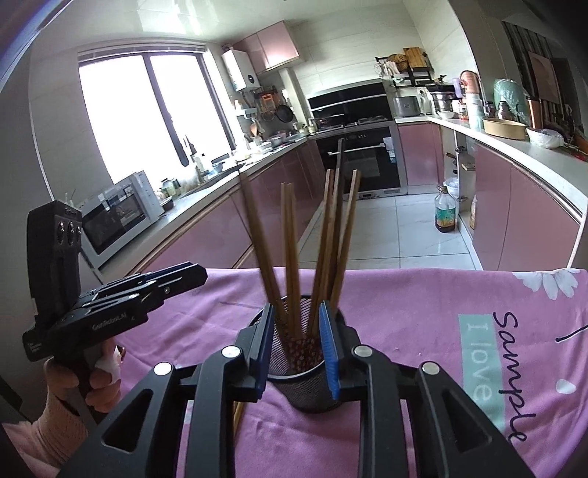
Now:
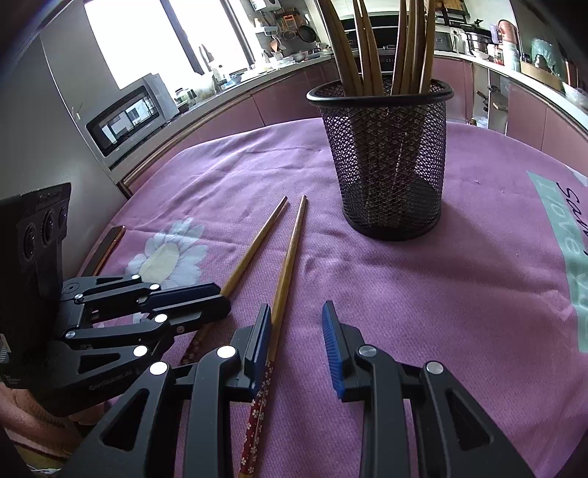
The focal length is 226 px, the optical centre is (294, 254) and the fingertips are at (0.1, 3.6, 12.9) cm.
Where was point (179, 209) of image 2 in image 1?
[169, 351]
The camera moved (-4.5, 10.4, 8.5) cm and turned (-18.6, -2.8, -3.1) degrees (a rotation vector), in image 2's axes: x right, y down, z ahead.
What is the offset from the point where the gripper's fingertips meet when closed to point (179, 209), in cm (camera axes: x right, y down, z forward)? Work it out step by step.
Same point in image 1: (169, 351)
Lens distortion: too large to triangulate
Estimated depth ≈ 27.4 cm
Right of the camera ≈ -15.6 cm
Down from the camera ≈ -6.1 cm
Offset = (right, down, depth) − fingertips = (-15.6, -6.1, 27.4) − (0.1, 3.6, 12.9) = (-15.7, -9.7, 14.5) cm
Between the fingers? no
